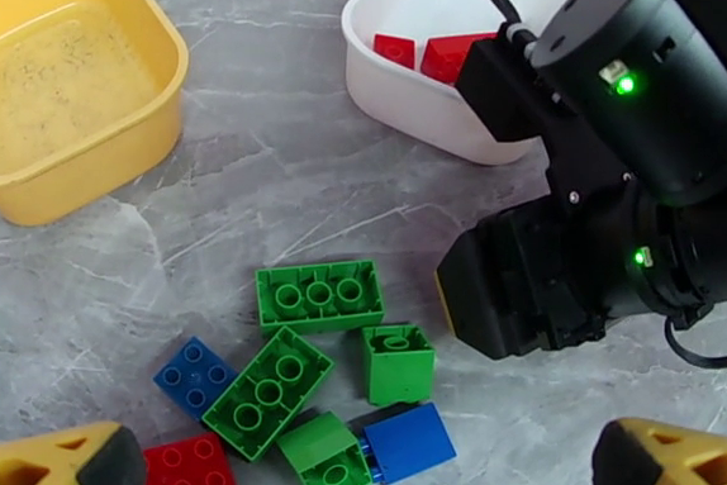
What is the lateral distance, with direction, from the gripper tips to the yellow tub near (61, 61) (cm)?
left by 24.7

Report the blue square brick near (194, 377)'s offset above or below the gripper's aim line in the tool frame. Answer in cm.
down by 10.2

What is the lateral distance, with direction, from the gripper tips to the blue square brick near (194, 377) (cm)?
left by 8.7

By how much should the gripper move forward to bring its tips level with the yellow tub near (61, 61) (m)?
0.311

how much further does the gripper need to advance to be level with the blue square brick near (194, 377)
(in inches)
4.4

